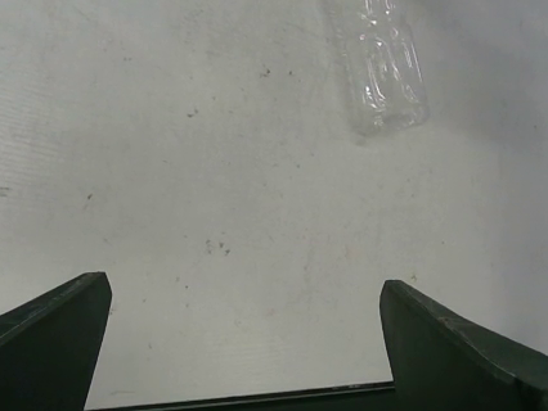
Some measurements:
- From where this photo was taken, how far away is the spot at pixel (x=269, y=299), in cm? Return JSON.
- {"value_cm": 42.2}
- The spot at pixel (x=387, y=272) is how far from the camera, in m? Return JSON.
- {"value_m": 0.511}
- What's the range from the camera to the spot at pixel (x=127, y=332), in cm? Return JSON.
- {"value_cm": 34.8}
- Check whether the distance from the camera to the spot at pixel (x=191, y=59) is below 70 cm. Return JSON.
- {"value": true}
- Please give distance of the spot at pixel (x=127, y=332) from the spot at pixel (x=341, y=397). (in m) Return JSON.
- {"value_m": 0.225}
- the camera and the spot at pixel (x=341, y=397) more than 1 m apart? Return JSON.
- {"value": false}
